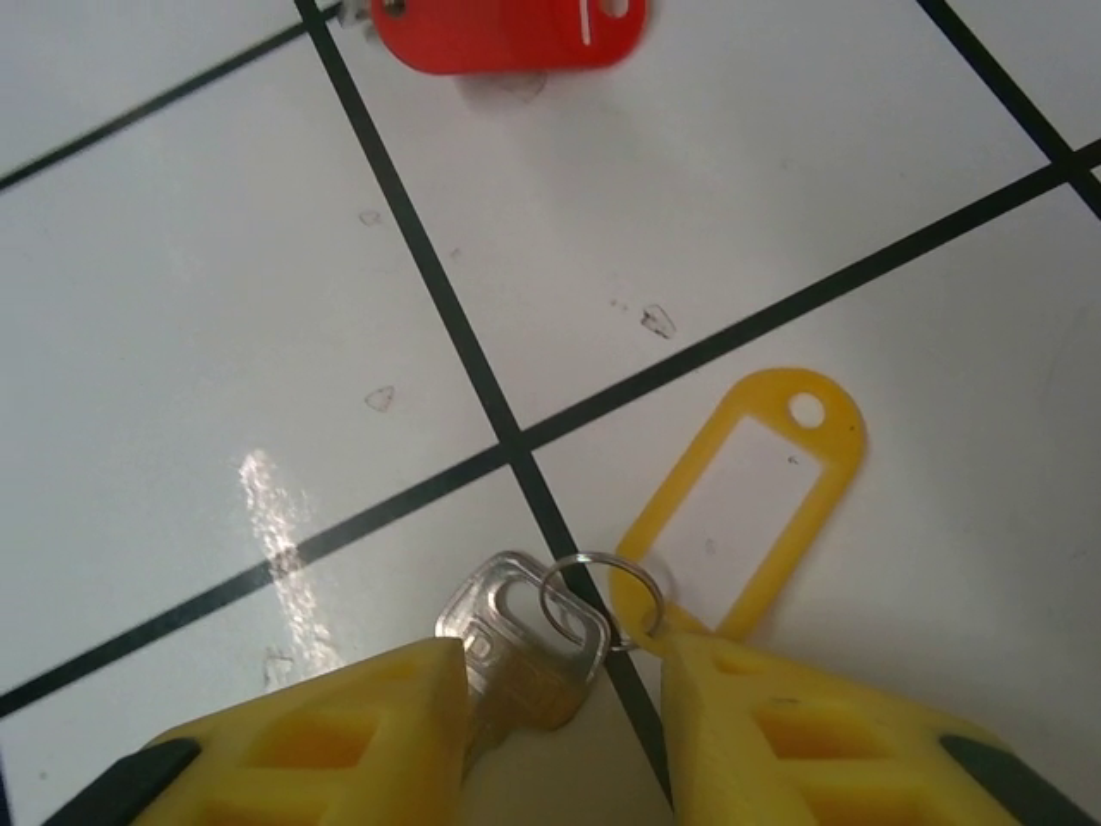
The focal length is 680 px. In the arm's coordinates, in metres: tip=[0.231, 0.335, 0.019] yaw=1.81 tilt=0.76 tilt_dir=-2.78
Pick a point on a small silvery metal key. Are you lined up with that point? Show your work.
Small silvery metal key: pixel (511, 651)
Going straight down, the gripper lands at: (571, 667)
Gap right in the picture ≈ -0.009 m
Gap up in the picture ≈ 0.003 m
Picture right, in the arm's axes = (cos(yaw), sin(yaw)) = (cos(1.81), sin(1.81)) = (-0.237, 0.972)
Picture up, in the arm's axes = (-sin(yaw), cos(yaw)) = (-0.972, -0.237)
Move = gap right * picture right + gap up * picture up = -0.009 * (-0.237, 0.972) + 0.003 * (-0.972, -0.237) = (-0.001, -0.009) m
Target = tip + move = (0.231, 0.335) + (-0.001, -0.009) = (0.230, 0.326) m
Distance to move = sqrt((-0.001)^2 + (-0.009)^2) = 0.009 m
Lined up (within 0.02 m)? 0.009 < 0.02, so yes
